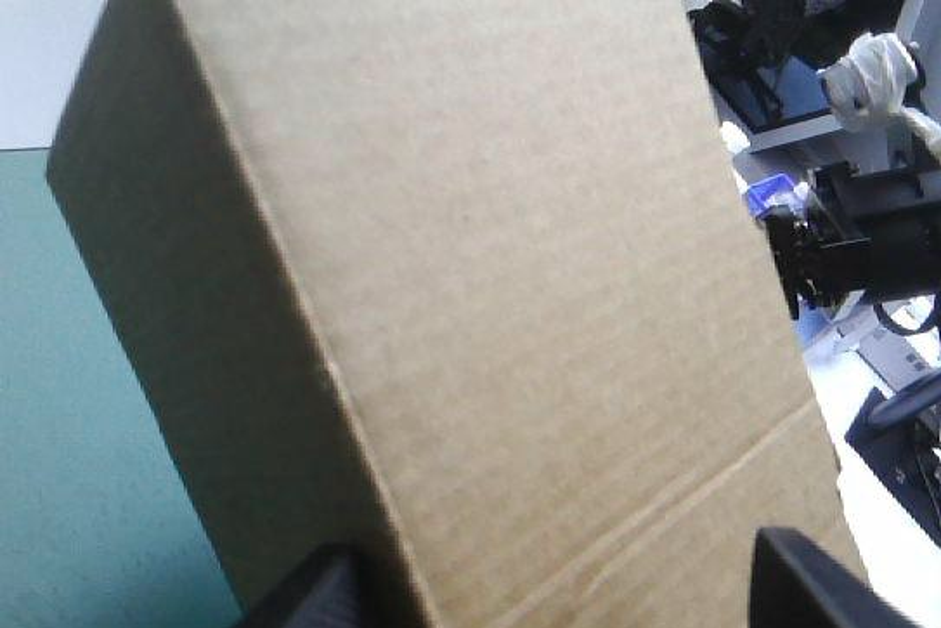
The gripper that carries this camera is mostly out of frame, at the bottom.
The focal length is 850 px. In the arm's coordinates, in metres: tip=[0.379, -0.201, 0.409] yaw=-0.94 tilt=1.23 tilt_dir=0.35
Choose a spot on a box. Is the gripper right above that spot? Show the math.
Box: pixel (428, 264)
Spot straight below the gripper: (524, 622)
Gap right in the image ≈ -0.033 m
Gap up in the image ≈ 0.038 m
Image right, in the arm's axes = (cos(yaw), sin(yaw)) = (cos(-0.94), sin(-0.94)) = (0.590, -0.808)
Image up, in the arm's axes = (-sin(yaw), cos(yaw)) = (0.808, 0.590)
Move = gap right * image right + gap up * image up = -0.033 * (0.590, -0.808) + 0.038 * (0.808, 0.590) = (0.011, 0.049) m
Goal = tip + move = (0.379, -0.201) + (0.011, 0.049) = (0.390, -0.152) m
Distance to move = sqrt(0.011^2 + 0.049^2) = 0.050 m
Lined up (within 0.02 m)? 0.050 >= 0.02, so no
